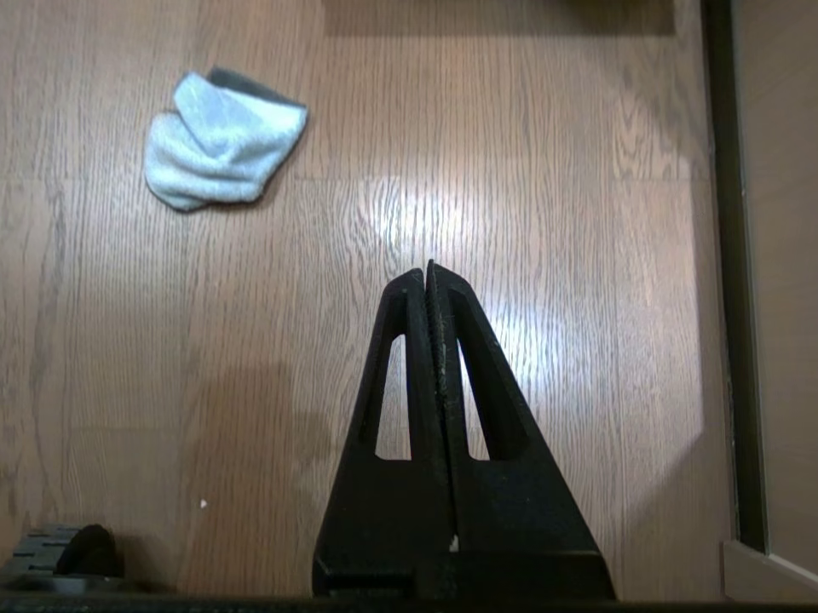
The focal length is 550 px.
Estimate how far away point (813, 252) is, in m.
0.51
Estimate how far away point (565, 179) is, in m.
0.66
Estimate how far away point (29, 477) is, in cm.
62.0
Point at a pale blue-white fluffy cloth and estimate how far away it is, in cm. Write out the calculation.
Pixel: (219, 146)
Endpoints: (184, 209), (250, 80)
Span in the image = sqrt((250 - 184)**2 + (209 - 80)**2) = 145 px
True span ~ 17.7 cm
Depth = focal length * true span / span in the image = 550 * 17.7 / 145 = 67.1 cm
